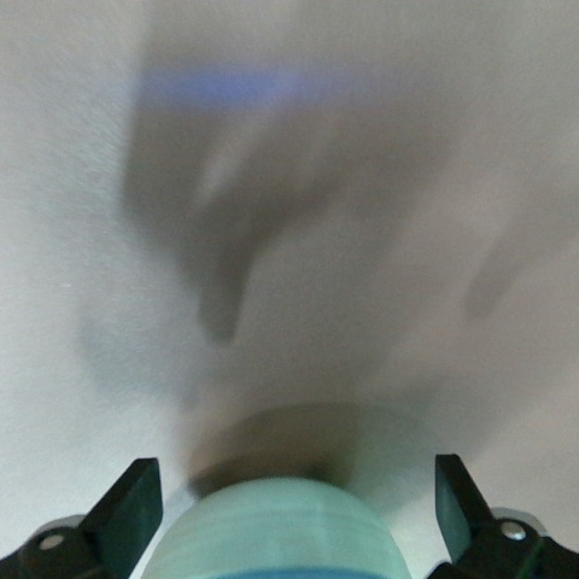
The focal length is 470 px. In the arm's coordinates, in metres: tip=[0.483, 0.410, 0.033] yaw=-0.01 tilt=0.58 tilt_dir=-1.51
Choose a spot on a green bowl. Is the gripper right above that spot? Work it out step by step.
Green bowl: at (274, 520)
Going straight down, the gripper lands at: (299, 381)
Offset right in the image ≈ -0.013 m
Offset up in the image ≈ -0.044 m
Image right, in the arm's axes = (cos(yaw), sin(yaw)) = (cos(-0.01), sin(-0.01)) = (1.000, -0.010)
Image up, in the arm's axes = (-sin(yaw), cos(yaw)) = (0.010, 1.000)
Move = offset right * image right + offset up * image up = -0.013 * (1.000, -0.010) + (-0.044) * (0.010, 1.000) = (-0.013, -0.044) m
Goal = tip + move = (0.483, 0.410) + (-0.013, -0.044) = (0.470, 0.366) m
Length of the move = sqrt((-0.013)^2 + (-0.044)^2) = 0.046 m
Lined up (within 0.02 m)? 0.046 >= 0.02, so no
